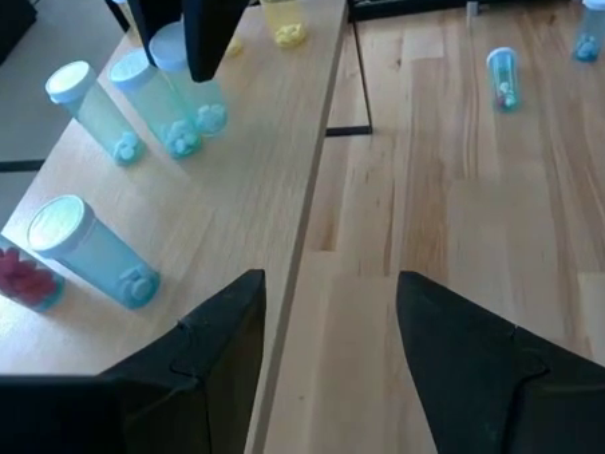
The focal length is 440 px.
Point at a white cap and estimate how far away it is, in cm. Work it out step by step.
Location: (63, 221)
Endpoints: (37, 251), (82, 200)
Span in the image = √((82 - 37)² + (251 - 200)²) = 68 px
Actual span ≈ 2.5 cm
Depth = focal length · actual span / span in the image = 440 · 2.5 / 68 = 16.2 cm
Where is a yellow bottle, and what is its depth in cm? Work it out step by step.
Location: (284, 14)
Endpoints: (265, 14), (297, 3)
Span in the image = √((297 - 265)² + (14 - 3)²) = 34 px
Actual span ≈ 2.2 cm
Depth = focal length · actual span / span in the image = 440 · 2.2 / 34 = 28.5 cm
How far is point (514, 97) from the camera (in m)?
0.399
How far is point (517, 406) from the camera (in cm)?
6.0
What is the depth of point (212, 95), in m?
0.238
